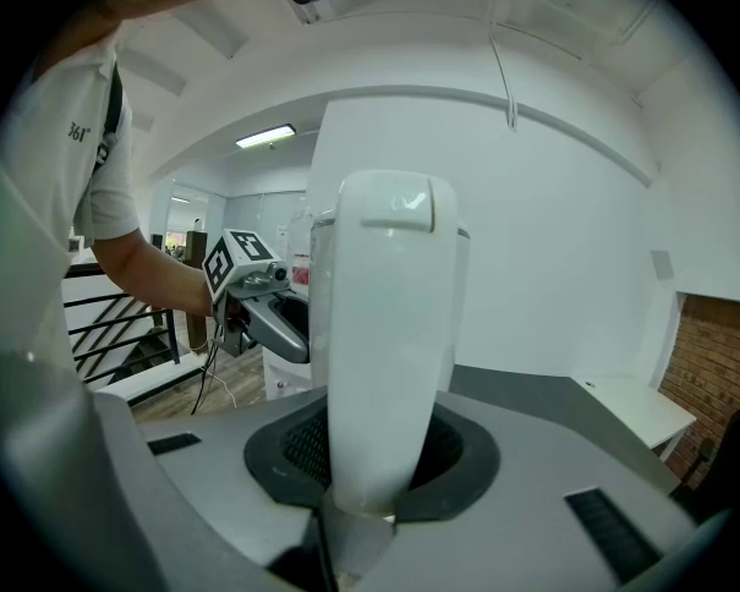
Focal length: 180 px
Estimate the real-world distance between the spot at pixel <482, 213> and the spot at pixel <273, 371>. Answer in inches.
The distance is about 43.1 inches.
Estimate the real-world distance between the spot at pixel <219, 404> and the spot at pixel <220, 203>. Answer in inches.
The distance is about 170.2 inches.
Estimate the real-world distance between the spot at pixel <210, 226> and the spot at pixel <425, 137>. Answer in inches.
The distance is about 185.1 inches.
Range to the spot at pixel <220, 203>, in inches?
Roughly 129.6 inches from the viewpoint.
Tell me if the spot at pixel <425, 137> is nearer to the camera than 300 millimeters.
No
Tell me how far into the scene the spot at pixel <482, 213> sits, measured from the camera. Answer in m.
0.700 meters, roughly.
